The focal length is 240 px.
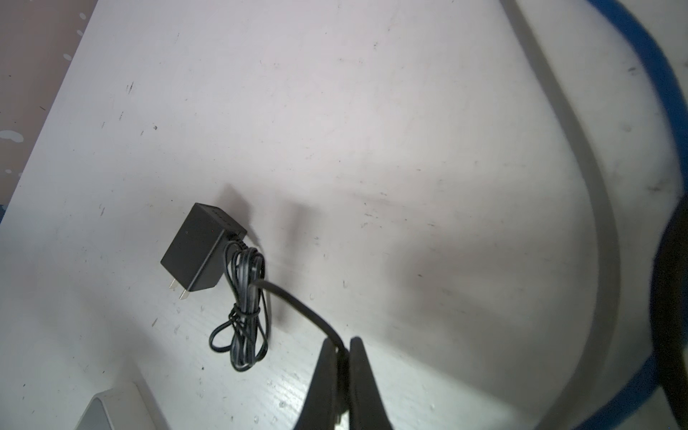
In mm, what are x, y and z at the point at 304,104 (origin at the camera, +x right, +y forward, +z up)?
(-31, 193, 79)

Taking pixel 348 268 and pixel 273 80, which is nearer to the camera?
pixel 348 268

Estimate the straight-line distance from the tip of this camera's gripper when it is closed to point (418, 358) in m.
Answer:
0.06

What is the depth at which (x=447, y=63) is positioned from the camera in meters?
0.15

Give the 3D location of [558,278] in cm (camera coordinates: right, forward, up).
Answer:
(10.0, 11.2, -2.9)

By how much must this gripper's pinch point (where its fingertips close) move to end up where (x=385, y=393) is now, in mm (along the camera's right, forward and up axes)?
(24, 35, -41)

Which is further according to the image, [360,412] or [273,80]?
[273,80]

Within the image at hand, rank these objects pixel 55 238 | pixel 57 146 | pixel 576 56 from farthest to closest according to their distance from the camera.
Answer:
pixel 57 146 → pixel 55 238 → pixel 576 56

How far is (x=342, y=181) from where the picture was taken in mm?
165

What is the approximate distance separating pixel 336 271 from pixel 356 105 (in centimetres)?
11.0

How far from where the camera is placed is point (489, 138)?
0.14 meters

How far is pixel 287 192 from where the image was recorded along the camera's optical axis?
7.12 inches

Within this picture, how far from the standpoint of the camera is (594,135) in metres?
0.12

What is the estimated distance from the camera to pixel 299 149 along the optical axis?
7.29 inches

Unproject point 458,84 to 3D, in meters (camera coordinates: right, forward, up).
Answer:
(0.071, 0.149, 0.073)

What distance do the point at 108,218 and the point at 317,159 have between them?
0.858 ft

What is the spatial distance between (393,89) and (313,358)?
17.1 centimetres

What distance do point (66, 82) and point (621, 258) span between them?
0.69 metres

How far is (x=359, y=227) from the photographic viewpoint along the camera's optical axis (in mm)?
154

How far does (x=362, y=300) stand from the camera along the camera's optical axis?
14.4cm

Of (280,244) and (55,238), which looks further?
(55,238)

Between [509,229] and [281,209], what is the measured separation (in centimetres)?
14.3

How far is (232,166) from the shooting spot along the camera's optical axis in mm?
209

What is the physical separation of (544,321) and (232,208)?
0.21 metres

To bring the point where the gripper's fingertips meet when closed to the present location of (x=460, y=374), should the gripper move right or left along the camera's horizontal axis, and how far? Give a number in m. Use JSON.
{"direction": "right", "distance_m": 0.059}

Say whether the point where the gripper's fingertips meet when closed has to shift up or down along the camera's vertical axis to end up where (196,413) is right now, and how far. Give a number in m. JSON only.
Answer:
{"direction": "down", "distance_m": 0.084}

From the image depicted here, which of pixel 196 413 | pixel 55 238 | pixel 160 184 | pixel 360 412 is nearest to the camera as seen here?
pixel 360 412
